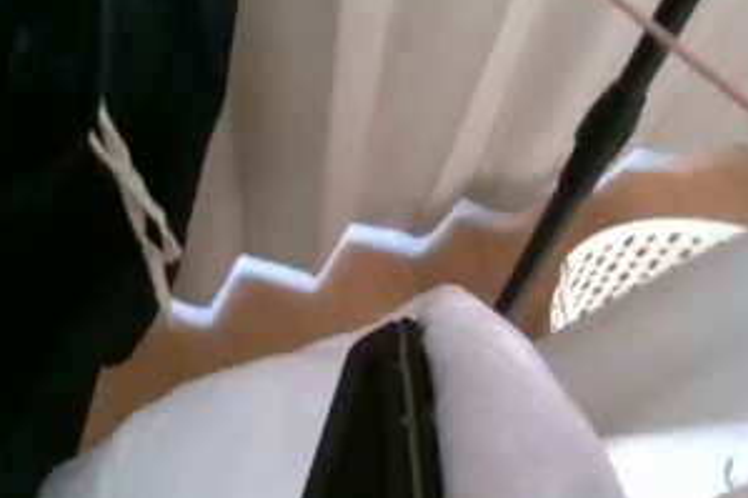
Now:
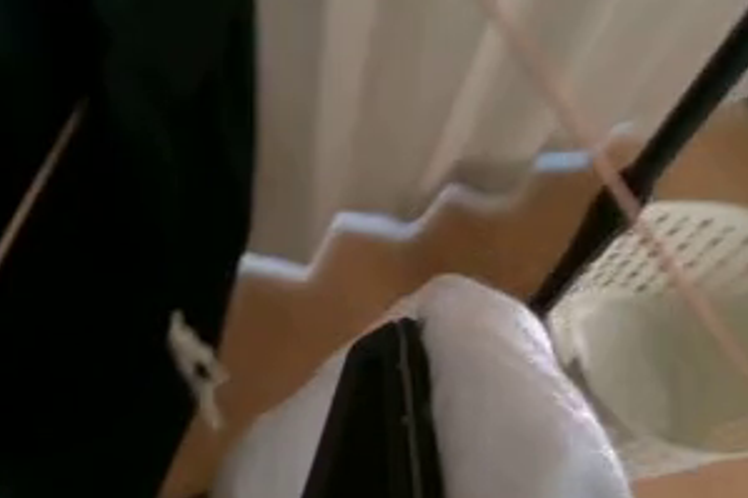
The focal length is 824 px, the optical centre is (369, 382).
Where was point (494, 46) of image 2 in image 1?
[505, 46]
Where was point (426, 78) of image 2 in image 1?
[436, 74]
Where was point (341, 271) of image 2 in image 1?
[347, 280]
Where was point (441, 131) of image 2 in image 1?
[451, 134]
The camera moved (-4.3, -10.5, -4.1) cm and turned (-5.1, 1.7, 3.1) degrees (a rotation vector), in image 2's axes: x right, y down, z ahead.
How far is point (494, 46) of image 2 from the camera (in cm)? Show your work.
In image 1: (505, 46)
Lens distortion: small
Without the rotation = (505, 46) rotated by (5.1, -1.7, -3.1) degrees = (464, -48)
Parallax in y = -48 - 46 = -94 px
Pixels from centre = -48 - 382 = -430 px
Depth = (focal length * move down - pixels from centre * move ahead) / parallax = (824 * (-10.5) - (-430) * (-4.1)) / (-94) = (-8652 - 1763) / (-94) = -10415 / (-94) = 110.8 cm
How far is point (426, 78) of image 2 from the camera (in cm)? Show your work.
In image 1: (436, 74)
Lens distortion: small
Without the rotation = (436, 74) rotated by (5.1, -1.7, -3.1) degrees = (394, -15)
Parallax in y = -15 - 78 = -93 px
Pixels from centre = -15 - 382 = -397 px
Depth = (focal length * move down - pixels from centre * move ahead) / parallax = (824 * (-10.5) - (-397) * (-4.1)) / (-93) = (-8652 - 1627.7) / (-93) = -10279.7 / (-93) = 110.5 cm
